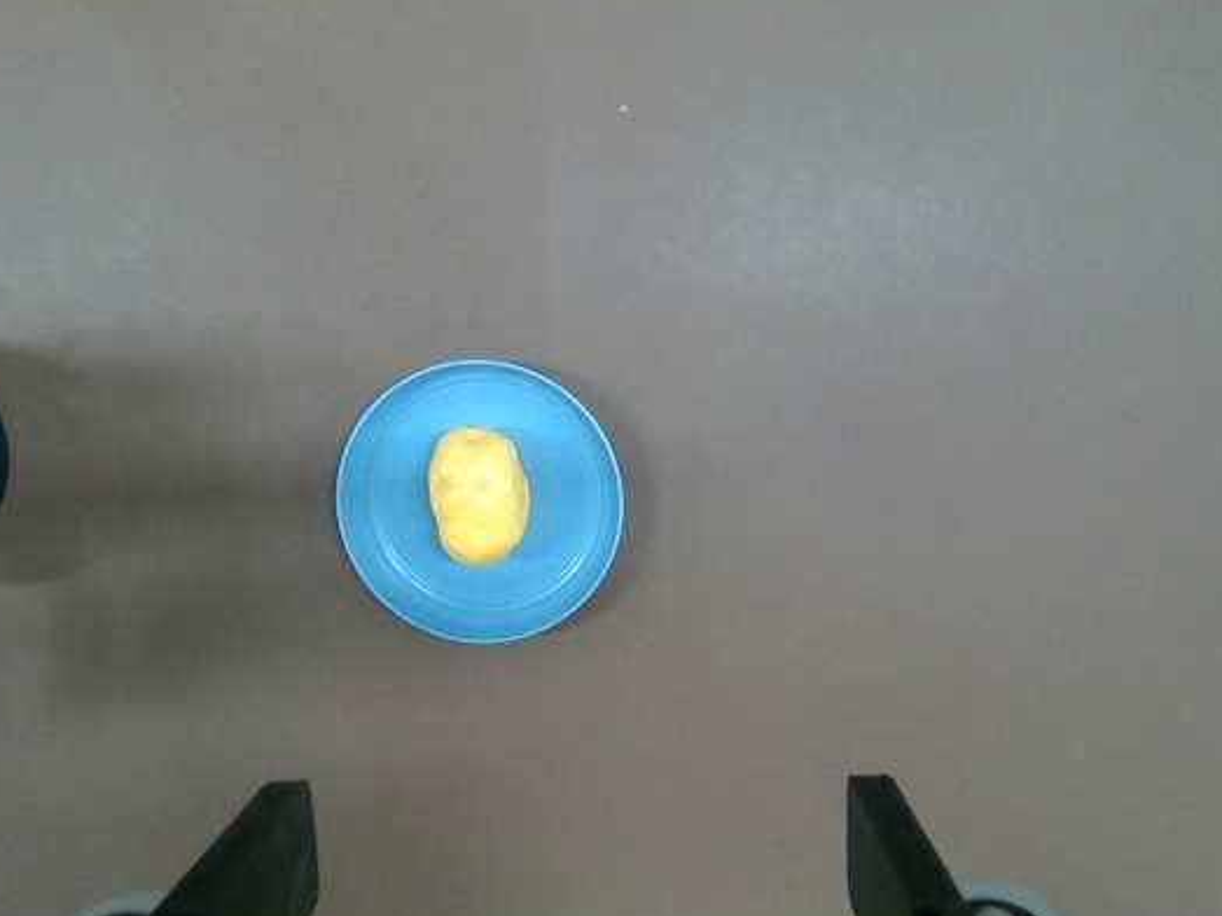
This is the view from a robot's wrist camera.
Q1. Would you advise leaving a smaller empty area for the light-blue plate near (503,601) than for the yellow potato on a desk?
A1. no

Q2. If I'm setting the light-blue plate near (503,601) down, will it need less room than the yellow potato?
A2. no

